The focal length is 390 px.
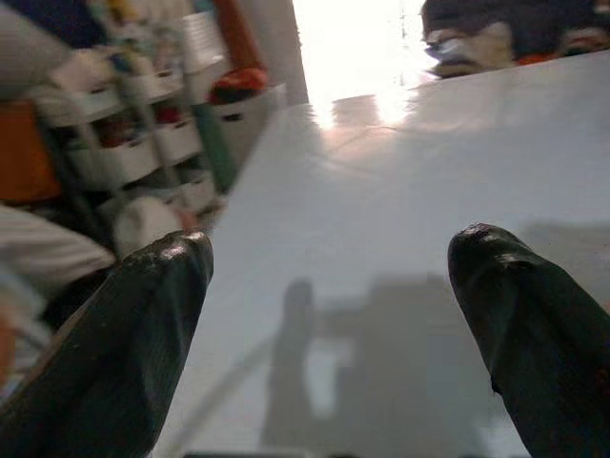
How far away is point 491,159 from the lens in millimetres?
382

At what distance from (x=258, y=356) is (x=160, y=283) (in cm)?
16.5

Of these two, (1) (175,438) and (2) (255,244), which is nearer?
(1) (175,438)

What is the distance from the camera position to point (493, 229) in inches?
3.72

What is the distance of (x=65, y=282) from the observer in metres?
0.89

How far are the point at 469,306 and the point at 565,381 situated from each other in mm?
30

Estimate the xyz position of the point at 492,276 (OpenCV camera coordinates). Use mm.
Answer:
(39, 10, 80)

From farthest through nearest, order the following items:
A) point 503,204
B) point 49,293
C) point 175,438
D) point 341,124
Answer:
1. point 49,293
2. point 341,124
3. point 503,204
4. point 175,438

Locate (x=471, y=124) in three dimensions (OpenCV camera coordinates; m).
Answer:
(0.202, -0.129, 0.473)

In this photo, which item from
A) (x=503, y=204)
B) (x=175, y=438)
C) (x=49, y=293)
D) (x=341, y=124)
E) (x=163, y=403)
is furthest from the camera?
(x=49, y=293)

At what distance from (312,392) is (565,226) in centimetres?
21.4

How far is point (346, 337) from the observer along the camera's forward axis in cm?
22.5

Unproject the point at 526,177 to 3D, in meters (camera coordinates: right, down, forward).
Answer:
(0.194, -0.045, 0.338)

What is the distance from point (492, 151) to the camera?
15.69 inches

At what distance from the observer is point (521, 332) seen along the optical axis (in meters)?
0.07

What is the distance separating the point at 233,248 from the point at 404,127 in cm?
30.1

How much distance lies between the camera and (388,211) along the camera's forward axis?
335 millimetres

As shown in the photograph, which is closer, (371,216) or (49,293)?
(371,216)

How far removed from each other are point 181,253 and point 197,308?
17 mm

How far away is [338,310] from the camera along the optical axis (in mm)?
244

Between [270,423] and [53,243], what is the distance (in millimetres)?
883

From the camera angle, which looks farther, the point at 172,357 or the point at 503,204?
the point at 503,204

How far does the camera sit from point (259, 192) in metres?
0.42
